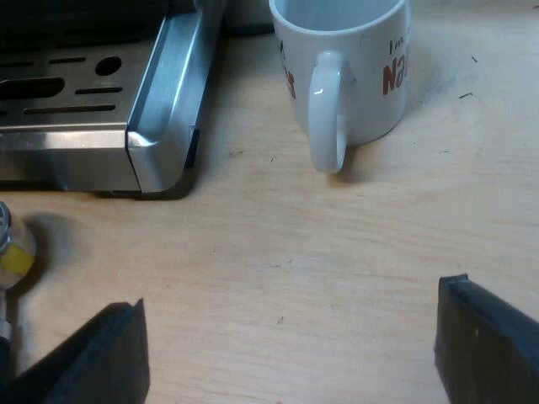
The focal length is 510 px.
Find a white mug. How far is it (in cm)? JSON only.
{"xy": [345, 67], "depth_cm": 28.9}
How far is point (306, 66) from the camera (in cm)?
30.0
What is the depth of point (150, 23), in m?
0.38
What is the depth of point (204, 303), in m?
0.31
